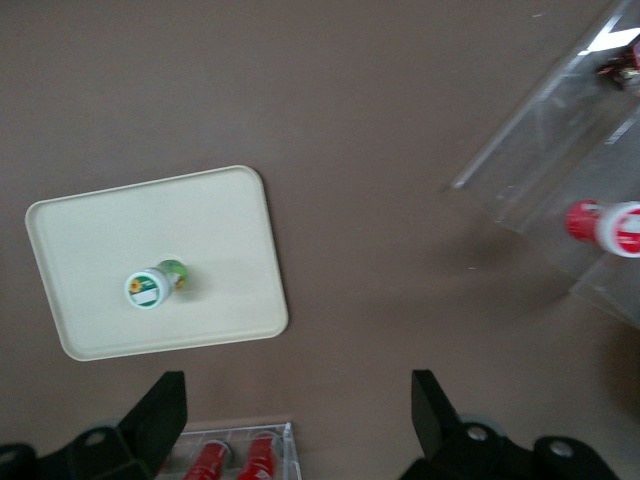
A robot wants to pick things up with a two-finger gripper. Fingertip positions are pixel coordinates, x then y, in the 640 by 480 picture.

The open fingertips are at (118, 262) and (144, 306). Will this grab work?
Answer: No

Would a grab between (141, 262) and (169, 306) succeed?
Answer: Yes

